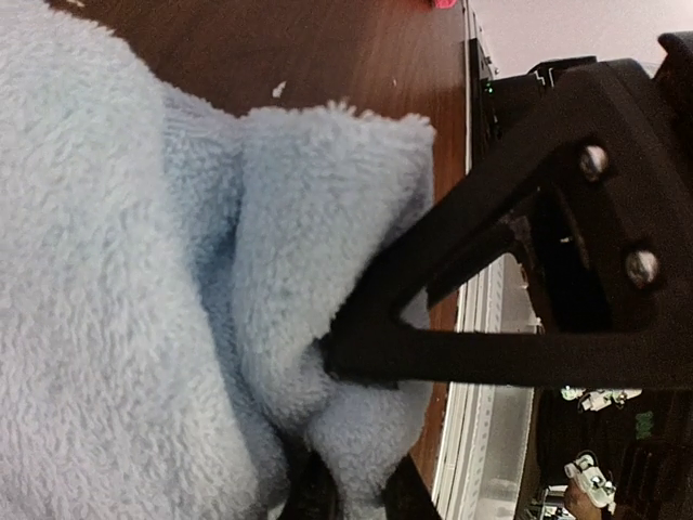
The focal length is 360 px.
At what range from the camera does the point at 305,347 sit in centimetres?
7.5

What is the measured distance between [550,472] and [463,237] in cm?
103.2

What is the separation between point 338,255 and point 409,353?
0.024m

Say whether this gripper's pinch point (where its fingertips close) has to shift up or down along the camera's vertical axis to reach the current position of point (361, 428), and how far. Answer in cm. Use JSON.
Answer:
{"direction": "up", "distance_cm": 2.0}

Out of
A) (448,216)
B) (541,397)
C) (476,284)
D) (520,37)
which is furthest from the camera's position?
(541,397)

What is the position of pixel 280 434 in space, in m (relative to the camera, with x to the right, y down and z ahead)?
(-0.018, 0.039, 0.080)

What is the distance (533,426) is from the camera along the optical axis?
73.1 cm

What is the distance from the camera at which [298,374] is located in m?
0.074

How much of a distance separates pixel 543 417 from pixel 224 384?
1005 millimetres

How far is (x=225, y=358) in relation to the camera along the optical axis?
76 mm

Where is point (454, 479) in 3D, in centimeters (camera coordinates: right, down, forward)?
(7.3, 15.4, 23.4)

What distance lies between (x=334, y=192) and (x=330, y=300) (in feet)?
0.070

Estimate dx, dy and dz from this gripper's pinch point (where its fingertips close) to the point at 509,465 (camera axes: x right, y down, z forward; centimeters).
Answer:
(21.8, 22.3, 34.5)

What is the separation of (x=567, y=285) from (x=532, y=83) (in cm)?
28.9

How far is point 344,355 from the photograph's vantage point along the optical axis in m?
0.073

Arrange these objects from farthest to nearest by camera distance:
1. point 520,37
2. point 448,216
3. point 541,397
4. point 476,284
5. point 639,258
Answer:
point 541,397 → point 520,37 → point 476,284 → point 448,216 → point 639,258

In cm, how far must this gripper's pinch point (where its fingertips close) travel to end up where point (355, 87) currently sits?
14.0

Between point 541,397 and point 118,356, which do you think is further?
point 541,397

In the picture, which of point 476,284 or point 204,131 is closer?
point 204,131

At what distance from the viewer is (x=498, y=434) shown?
1.154ft

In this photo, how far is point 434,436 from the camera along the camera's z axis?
203 millimetres

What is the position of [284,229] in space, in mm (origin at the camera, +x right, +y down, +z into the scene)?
(-14, -8, 69)

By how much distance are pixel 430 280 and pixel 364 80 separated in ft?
0.387

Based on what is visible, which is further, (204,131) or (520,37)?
(520,37)

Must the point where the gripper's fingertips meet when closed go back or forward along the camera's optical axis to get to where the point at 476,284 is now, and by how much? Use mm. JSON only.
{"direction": "forward", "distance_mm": 188}

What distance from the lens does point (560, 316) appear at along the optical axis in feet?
0.324

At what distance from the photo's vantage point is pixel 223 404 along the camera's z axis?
0.072m
